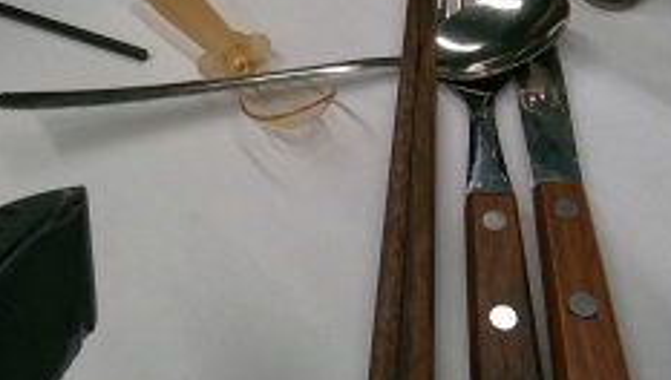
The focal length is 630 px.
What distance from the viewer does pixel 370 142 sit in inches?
7.47

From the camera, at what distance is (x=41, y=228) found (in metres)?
0.07

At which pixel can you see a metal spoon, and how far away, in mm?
[502,24], 194 mm

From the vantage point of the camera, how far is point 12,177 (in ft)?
0.66

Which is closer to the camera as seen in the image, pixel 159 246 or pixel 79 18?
pixel 159 246

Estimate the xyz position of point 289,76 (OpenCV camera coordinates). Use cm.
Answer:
(-1.5, -3.7, 20.4)

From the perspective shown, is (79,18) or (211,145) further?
(79,18)

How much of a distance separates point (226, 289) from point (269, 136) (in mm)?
55

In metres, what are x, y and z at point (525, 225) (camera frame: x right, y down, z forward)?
(0.049, 0.009, 0.164)

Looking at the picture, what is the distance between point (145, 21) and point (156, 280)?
0.13 metres

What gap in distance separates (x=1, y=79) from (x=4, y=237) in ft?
0.63

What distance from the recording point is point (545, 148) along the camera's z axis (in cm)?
17.3

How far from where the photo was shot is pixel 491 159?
173 millimetres

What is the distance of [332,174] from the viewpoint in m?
0.18

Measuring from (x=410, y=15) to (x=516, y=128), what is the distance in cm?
6.0

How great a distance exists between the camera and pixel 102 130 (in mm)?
208

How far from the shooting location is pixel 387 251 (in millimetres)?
157
